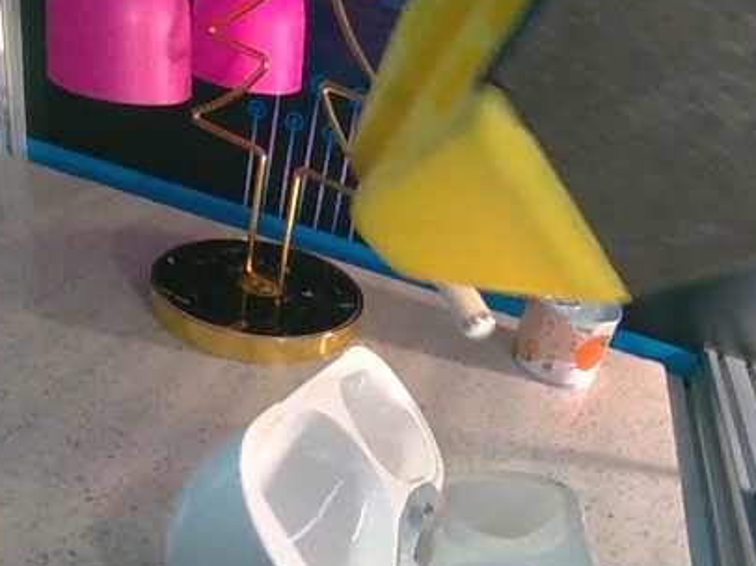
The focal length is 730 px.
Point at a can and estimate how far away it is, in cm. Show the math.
Location: (565, 336)
Opposite edges: (514, 339), (607, 347)
Apparent size = sqrt((607 - 514)^2 + (347 - 339)^2) = 93 px
Actual size: about 7.4 cm
Distance = focal length * actual size / apparent size = 730 * 7.4 / 93 = 58.1 cm
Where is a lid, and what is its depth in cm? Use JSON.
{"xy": [341, 462], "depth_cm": 7.3}
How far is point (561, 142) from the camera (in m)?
0.085
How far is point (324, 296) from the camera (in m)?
0.555
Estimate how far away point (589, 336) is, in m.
0.555
